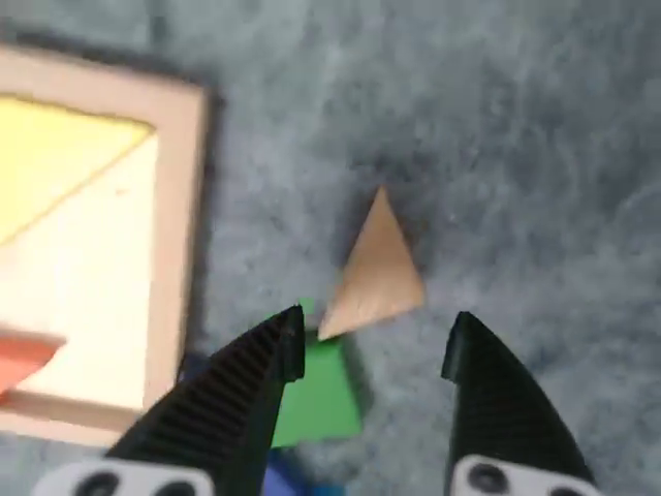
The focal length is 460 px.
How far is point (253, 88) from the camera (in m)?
0.118
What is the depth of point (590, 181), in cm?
12.4
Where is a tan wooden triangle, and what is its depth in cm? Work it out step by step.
Pixel: (376, 274)
Edge pixels: (347, 261), (423, 294)
Size in the image = √((423 - 347)² + (294 - 261)²) = 83 px
Actual size ≈ 2.3 cm
Depth = focal length · actual size / size in the image = 460 · 2.3 / 83 = 12.7 cm
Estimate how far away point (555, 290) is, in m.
0.137
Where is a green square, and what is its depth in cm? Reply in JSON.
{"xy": [323, 391], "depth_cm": 14.8}
